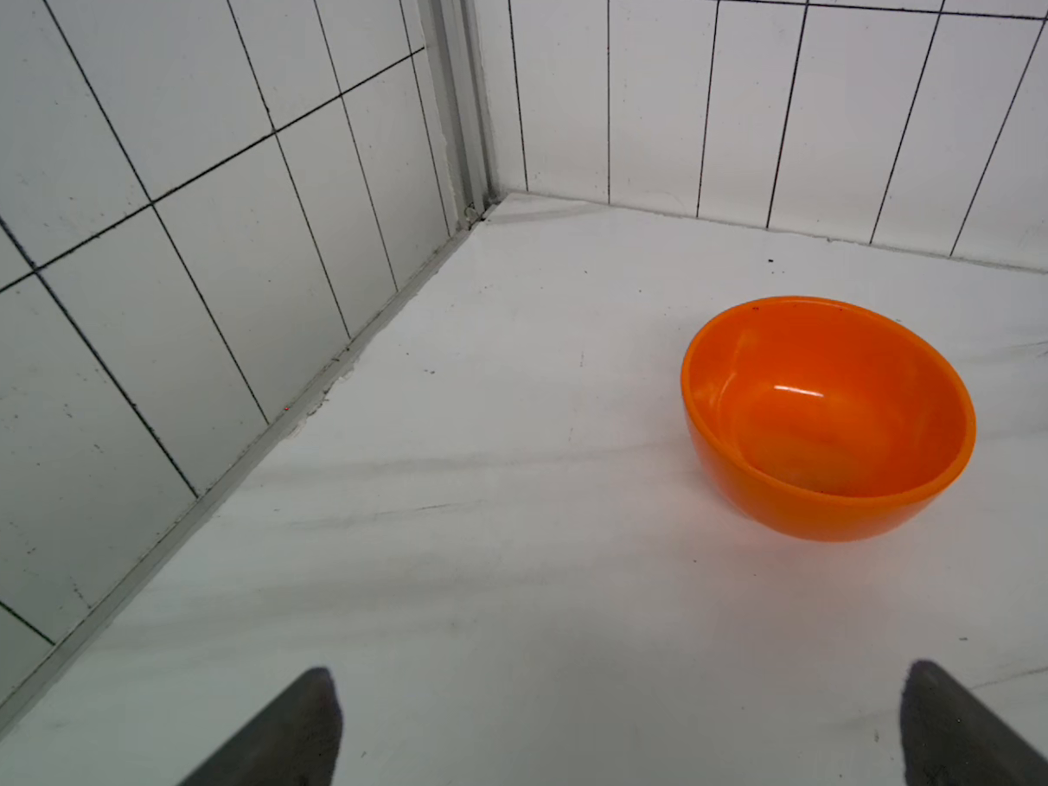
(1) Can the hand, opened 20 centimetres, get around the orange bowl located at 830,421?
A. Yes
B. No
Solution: A. Yes
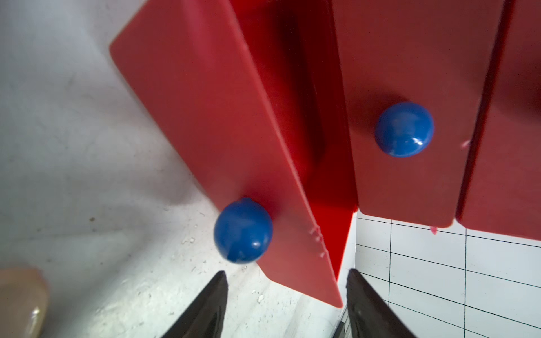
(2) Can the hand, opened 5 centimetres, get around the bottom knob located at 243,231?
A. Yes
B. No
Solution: A. Yes
